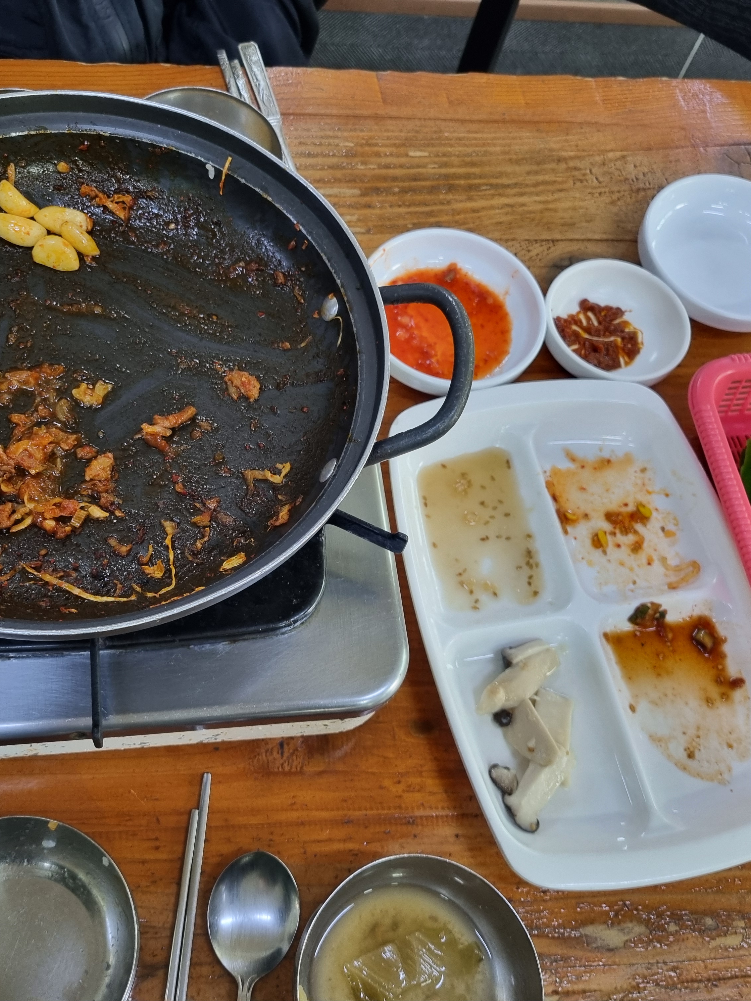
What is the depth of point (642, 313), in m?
0.61
